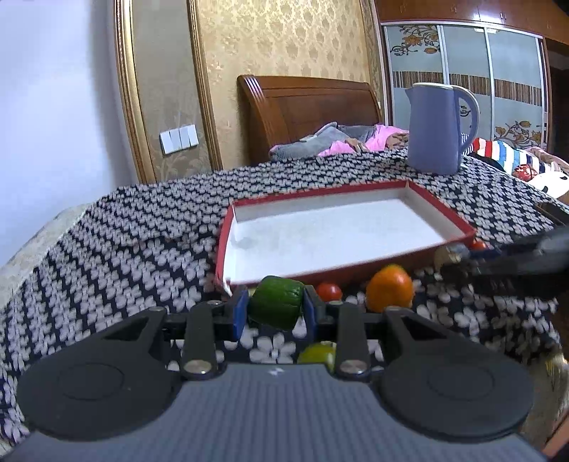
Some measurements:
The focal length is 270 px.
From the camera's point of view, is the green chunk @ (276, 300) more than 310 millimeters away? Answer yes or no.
No

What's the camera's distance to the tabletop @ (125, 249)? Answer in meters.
Its depth is about 0.391 meters.

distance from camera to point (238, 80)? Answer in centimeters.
121.5 centimeters from the camera.

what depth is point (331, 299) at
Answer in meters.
About 0.244 meters from the camera.

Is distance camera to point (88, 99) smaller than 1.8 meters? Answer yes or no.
Yes

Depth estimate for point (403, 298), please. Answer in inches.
Its depth is about 8.0 inches.

